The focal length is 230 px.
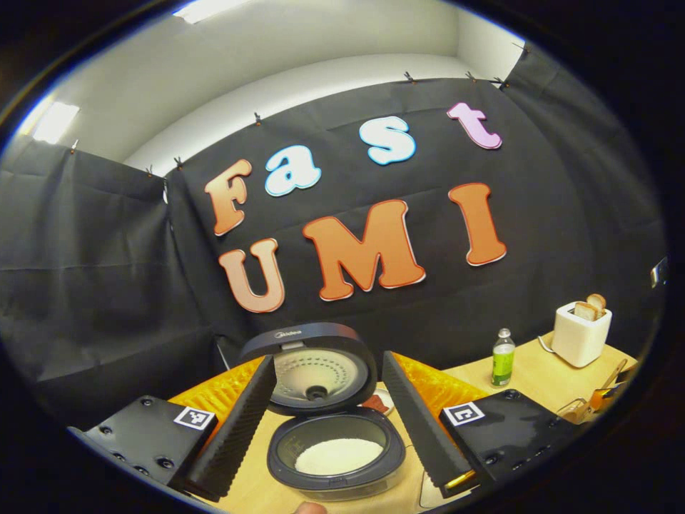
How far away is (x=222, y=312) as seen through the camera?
973mm

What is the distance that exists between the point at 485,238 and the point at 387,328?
467 mm

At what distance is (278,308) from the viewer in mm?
840

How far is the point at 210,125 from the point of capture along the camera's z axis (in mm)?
1065

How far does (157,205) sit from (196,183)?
267 mm

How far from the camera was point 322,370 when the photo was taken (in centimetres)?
33.7

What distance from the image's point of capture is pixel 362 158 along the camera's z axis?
765 mm

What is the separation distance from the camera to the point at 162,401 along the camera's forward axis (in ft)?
0.188

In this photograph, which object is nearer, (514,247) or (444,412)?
(444,412)

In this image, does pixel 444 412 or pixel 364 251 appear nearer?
pixel 444 412

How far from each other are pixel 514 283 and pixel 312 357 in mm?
666

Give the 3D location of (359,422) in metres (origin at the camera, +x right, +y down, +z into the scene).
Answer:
(0.042, 0.355, 0.326)

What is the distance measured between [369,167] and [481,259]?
1.695ft

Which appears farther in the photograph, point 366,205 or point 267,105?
point 267,105

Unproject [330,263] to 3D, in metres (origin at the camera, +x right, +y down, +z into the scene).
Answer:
(-0.042, 0.024, 0.779)

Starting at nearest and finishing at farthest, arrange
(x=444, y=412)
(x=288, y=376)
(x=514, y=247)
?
(x=444, y=412) < (x=288, y=376) < (x=514, y=247)

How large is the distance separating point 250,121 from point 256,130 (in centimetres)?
23.8

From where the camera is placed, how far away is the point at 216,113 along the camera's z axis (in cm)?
107.5

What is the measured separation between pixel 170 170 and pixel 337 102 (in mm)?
1058

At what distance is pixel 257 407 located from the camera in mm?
94

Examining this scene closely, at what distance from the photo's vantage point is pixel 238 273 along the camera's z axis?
2.919 ft

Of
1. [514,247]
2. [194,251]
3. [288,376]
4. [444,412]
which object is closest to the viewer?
[444,412]

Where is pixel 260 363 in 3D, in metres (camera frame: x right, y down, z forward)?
(-0.053, 0.080, 0.129)
